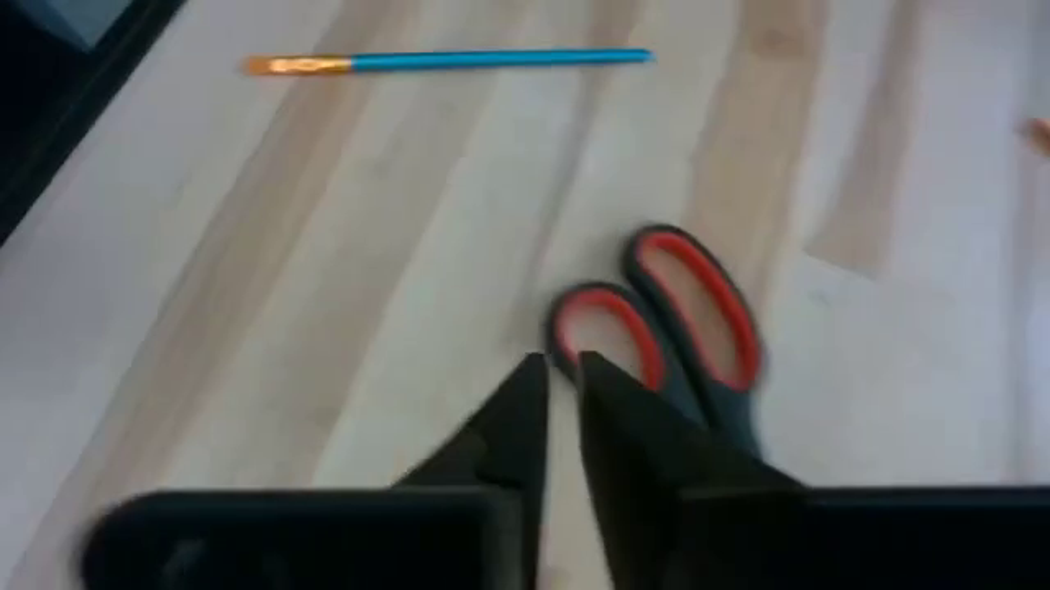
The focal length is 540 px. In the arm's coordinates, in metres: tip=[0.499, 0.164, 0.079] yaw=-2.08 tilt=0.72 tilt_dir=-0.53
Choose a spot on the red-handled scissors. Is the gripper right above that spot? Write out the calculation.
Red-handled scissors: pixel (709, 394)
Going straight down, the gripper lands at: (549, 429)
Gap right in the picture ≈ 0.058 m
Gap up in the picture ≈ 0.013 m
Picture right, in the arm's axes = (cos(yaw), sin(yaw)) = (cos(-2.08), sin(-2.08)) = (-0.487, -0.873)
Picture up, in the arm's axes = (-sin(yaw), cos(yaw)) = (0.873, -0.487)
Move = gap right × picture right + gap up × picture up = 0.058 × (-0.487, -0.873) + 0.013 × (0.873, -0.487) = (-0.017, -0.057) m
Target = tip + move = (0.499, 0.164) + (-0.017, -0.057) = (0.482, 0.107) m
Length of the move = √((-0.017)² + (-0.057)²) = 0.059 m
Lined up (within 0.02 m)? 0.059 ≥ 0.02, so no
